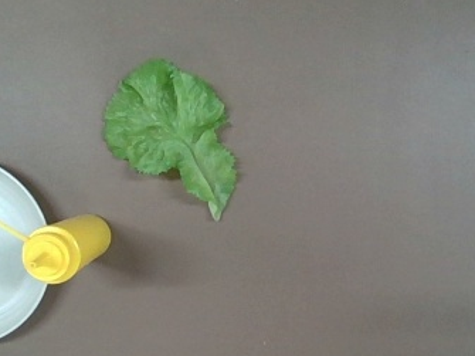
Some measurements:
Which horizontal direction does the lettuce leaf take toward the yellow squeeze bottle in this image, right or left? left
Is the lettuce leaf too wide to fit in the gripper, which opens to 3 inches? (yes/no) yes
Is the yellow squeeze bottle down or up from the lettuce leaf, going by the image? down
